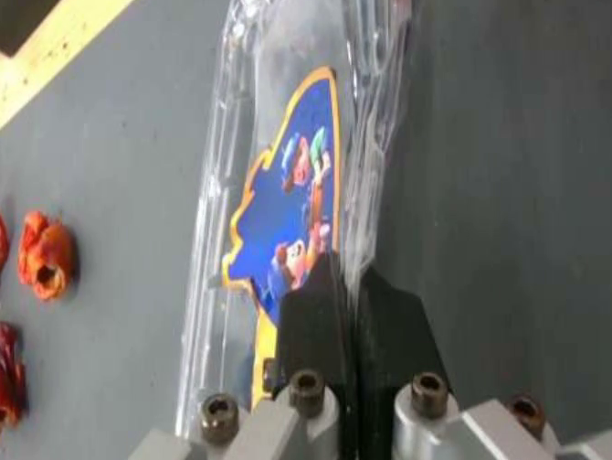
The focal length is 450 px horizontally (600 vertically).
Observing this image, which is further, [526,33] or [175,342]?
[175,342]

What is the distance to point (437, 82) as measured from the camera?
17.5 cm

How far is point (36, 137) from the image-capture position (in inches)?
15.03

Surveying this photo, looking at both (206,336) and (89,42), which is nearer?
(206,336)

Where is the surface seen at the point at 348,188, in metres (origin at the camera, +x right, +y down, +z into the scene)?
(0.013, -0.009, 0.142)

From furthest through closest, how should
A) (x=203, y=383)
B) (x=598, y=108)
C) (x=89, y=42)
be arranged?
(x=89, y=42) > (x=203, y=383) > (x=598, y=108)

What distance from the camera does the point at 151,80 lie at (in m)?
0.30

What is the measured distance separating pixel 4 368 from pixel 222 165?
191 millimetres

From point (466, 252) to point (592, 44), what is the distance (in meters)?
0.06

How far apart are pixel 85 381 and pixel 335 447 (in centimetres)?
21.2

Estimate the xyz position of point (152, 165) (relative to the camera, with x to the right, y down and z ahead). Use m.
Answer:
(-0.094, -0.029, 0.272)

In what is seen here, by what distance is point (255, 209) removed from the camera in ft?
0.56

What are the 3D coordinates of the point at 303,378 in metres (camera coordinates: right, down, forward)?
(-0.001, 0.024, 0.093)

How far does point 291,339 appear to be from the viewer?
0.10 m

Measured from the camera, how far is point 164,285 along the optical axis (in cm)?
23.5

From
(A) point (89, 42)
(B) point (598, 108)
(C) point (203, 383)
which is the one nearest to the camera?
(B) point (598, 108)

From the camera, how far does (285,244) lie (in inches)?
6.19

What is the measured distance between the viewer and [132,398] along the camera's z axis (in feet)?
0.74

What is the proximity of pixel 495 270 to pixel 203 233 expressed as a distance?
0.14 m

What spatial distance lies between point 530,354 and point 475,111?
6.8cm

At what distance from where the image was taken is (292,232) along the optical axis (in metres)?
0.16

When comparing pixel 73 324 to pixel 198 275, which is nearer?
pixel 198 275

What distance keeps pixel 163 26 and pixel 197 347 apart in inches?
7.27
